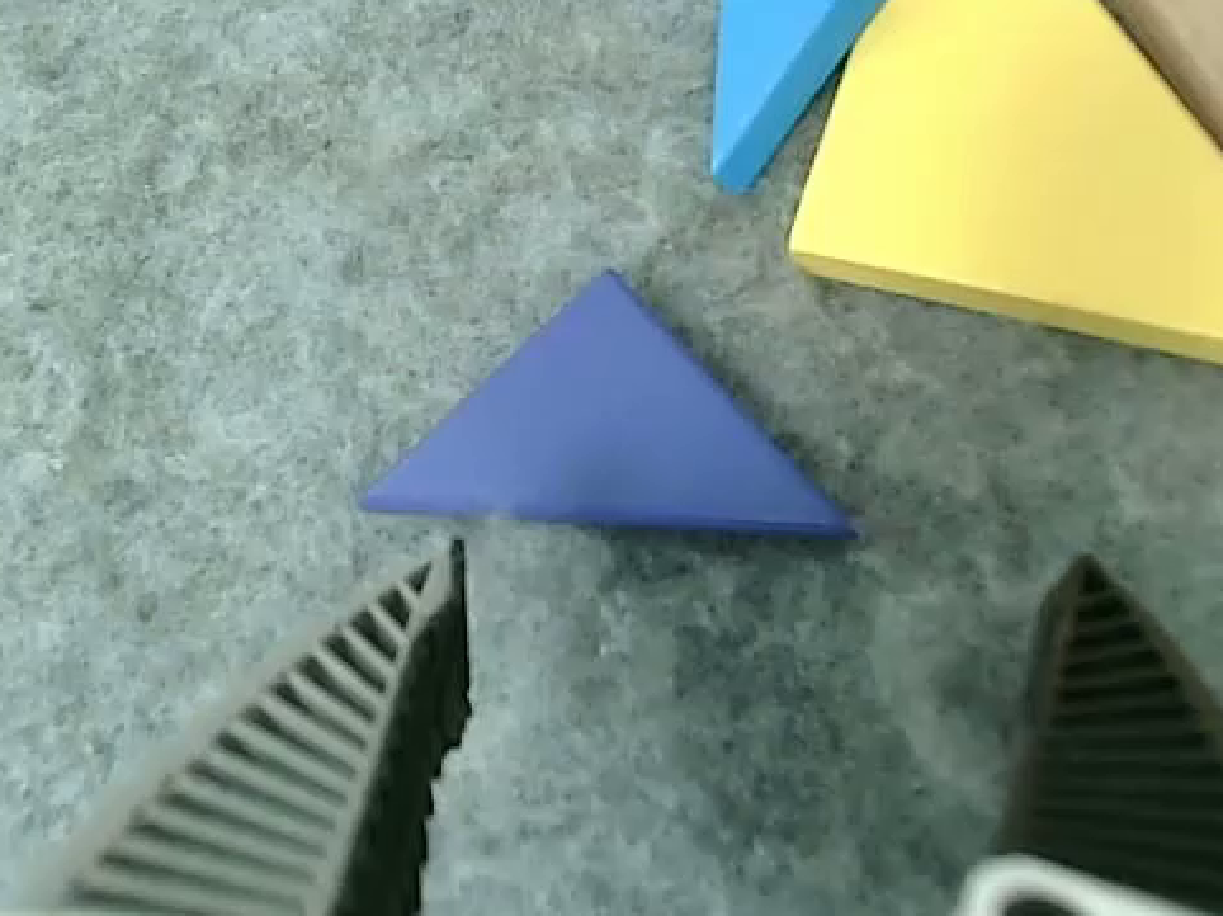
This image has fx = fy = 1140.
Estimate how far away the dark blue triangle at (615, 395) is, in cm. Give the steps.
Actual size ≈ 3.3 cm
Endpoints: (608, 525), (623, 279)
Apparent size = sqrt((623 - 608)^2 + (525 - 279)^2) = 246 px
Depth = focal length * actual size / apparent size = 1140 * 3.3 / 246 = 15.3 cm
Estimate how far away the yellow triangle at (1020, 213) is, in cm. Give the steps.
Actual size ≈ 3.9 cm
Endpoints: (920, 296), (1169, 92)
Apparent size = sqrt((1169 - 920)^2 + (296 - 92)^2) = 322 px
Depth = focal length * actual size / apparent size = 1140 * 3.9 / 322 = 13.8 cm
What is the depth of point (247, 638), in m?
0.169
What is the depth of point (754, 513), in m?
0.140
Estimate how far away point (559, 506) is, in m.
0.148
